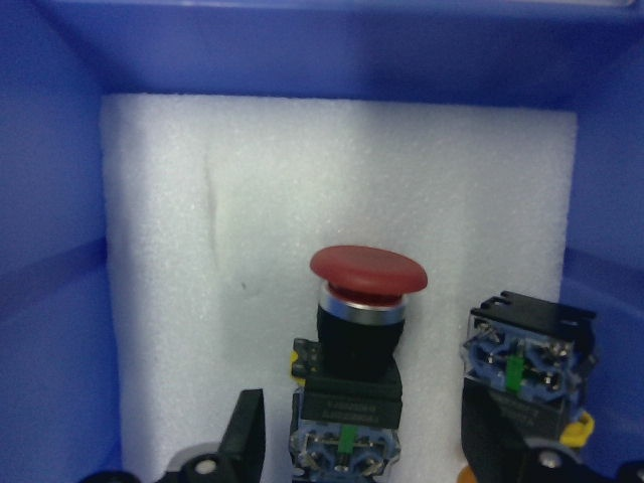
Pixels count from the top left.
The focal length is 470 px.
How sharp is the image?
The image is slightly soft and grainy, but the objects are still recognizable.

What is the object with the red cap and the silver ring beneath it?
It is a push button switch mounted on a black contact block.

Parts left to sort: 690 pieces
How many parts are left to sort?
690 pieces

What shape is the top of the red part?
It is a wide, rounded mushroom-like cap.

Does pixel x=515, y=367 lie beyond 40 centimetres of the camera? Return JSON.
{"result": false}

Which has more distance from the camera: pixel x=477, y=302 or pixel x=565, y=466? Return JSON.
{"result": "pixel x=477, y=302"}

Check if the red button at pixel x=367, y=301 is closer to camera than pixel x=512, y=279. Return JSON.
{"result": true}

